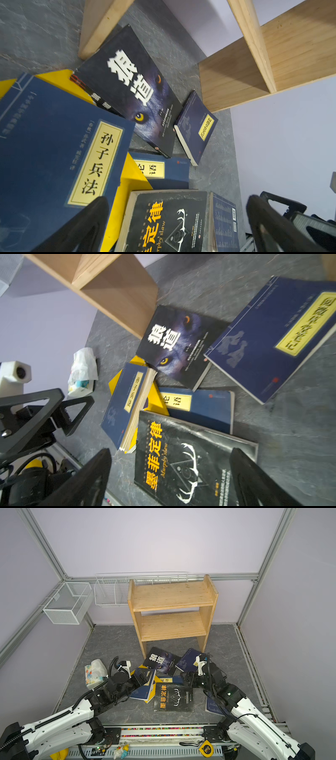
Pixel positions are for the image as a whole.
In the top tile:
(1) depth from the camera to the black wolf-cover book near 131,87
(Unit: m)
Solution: 0.258
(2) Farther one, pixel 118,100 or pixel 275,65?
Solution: pixel 275,65
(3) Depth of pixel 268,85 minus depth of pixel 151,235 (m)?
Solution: 0.102
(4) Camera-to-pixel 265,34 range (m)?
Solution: 0.388
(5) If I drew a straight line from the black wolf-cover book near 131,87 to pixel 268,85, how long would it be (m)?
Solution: 0.308
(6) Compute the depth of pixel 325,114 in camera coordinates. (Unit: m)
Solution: 0.520
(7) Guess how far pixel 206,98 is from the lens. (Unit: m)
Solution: 0.497
